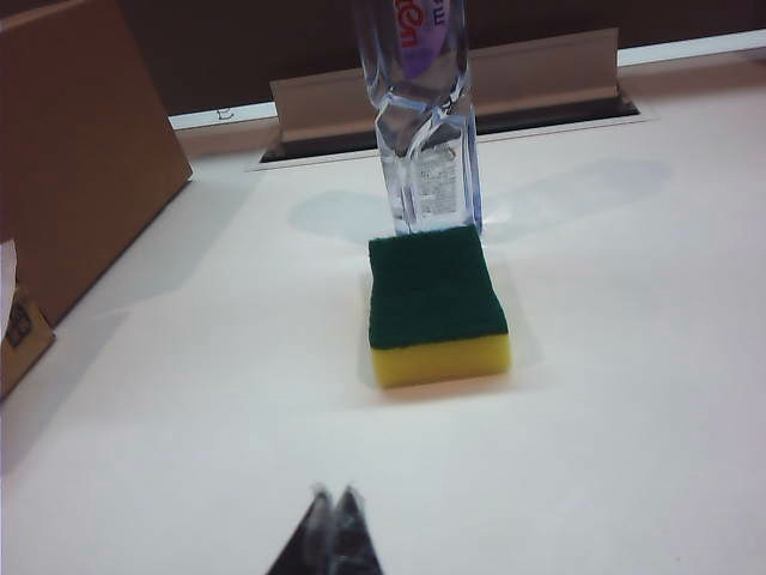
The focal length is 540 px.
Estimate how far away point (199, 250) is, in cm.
43.6
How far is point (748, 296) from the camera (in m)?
0.290
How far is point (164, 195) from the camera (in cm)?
50.9
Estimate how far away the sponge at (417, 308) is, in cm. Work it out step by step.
Physical size ≈ 6.6 cm
Endpoints: (370, 316), (496, 297)
Apparent size = √((496 - 370)² + (316 - 297)²) = 127 px
Depth = focal length · physical size / apparent size = 540 · 6.6 / 127 = 28.1 cm
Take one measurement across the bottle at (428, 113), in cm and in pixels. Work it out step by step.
Physical size ≈ 5.8 cm
Endpoints: (376, 119), (473, 109)
Apparent size = √((473 - 376)² + (119 - 109)²) = 98 px
